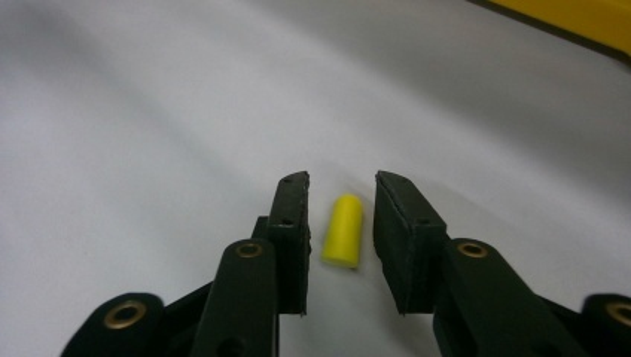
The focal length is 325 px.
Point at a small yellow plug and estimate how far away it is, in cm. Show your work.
Location: (343, 228)
Edge pixels: (339, 265), (346, 194)
Span in the image = sqrt((346 - 339)**2 + (265 - 194)**2) = 71 px
True span ~ 2.5 cm
Depth = focal length * true span / span in the image = 325 * 2.5 / 71 = 11.4 cm
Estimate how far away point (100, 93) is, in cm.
16.2
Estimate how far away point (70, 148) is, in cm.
15.0
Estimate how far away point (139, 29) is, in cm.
17.9
